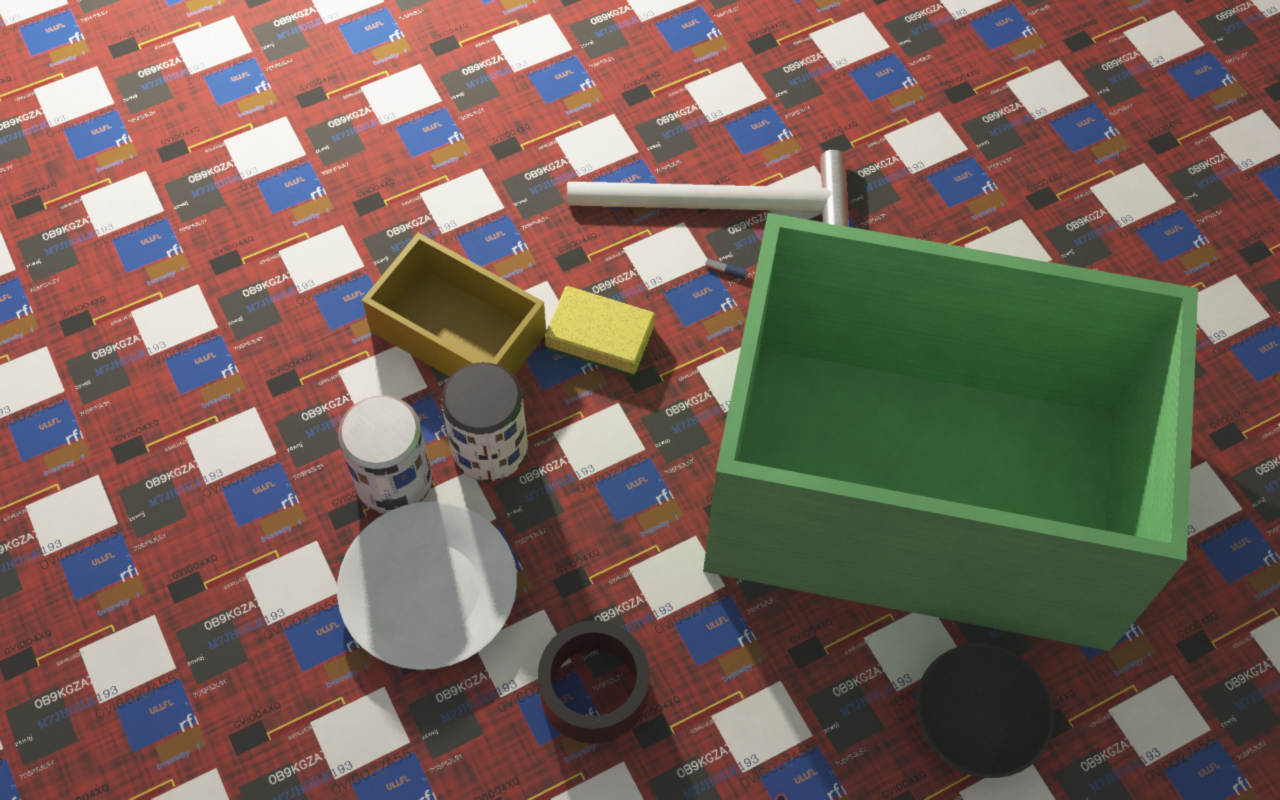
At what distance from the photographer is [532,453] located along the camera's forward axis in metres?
1.533

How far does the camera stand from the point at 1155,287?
1.371 meters

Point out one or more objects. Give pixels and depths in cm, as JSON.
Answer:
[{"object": "plate", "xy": [426, 585], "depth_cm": 146.3}, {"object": "bowl", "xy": [984, 710], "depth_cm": 141.4}]

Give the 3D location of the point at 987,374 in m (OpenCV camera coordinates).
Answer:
(0.340, -0.025, 1.543)

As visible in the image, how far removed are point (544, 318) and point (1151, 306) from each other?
22.63 inches

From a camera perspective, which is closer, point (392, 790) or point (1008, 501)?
point (392, 790)

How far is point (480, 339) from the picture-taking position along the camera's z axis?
5.210 feet

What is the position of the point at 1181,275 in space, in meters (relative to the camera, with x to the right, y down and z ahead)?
(0.563, -0.130, 1.639)

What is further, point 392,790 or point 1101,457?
point 1101,457

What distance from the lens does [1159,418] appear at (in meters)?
1.370

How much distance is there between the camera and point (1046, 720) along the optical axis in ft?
4.552

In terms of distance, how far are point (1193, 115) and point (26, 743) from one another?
135.3 centimetres

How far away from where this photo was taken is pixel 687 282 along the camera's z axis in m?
1.627

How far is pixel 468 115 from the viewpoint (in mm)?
1724

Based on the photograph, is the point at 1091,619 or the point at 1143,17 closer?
the point at 1091,619

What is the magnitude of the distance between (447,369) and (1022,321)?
555mm

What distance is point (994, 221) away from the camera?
5.471 feet

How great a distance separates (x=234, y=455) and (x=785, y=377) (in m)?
0.546
